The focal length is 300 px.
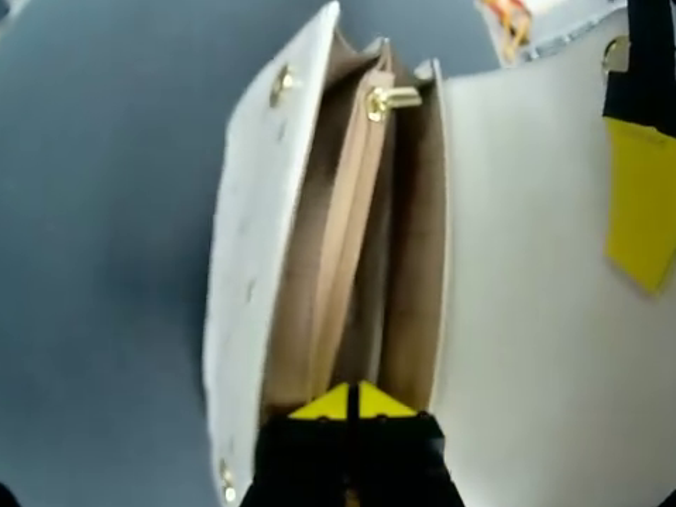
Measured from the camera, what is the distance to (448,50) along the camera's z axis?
32.0 cm

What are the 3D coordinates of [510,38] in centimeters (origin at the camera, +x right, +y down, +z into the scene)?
(162.6, -214.3, 201.6)

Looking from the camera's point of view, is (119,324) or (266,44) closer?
(119,324)

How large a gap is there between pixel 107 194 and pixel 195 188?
61 millimetres

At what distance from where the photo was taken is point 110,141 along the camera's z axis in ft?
0.483

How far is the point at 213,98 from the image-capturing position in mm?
182

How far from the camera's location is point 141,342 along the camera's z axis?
0.148 meters

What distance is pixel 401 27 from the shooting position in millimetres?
284

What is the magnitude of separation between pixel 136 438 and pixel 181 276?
0.114 m

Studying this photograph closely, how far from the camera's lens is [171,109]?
168mm

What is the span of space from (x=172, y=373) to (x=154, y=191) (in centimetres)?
11.3

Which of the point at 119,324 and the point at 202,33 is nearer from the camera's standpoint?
the point at 119,324

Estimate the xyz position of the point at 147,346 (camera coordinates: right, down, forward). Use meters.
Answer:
(-0.116, 0.054, 0.149)

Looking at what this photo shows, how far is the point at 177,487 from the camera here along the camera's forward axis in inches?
5.41

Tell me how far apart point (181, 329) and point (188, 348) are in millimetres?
12

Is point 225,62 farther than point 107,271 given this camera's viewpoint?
Yes

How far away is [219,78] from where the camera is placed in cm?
18.5
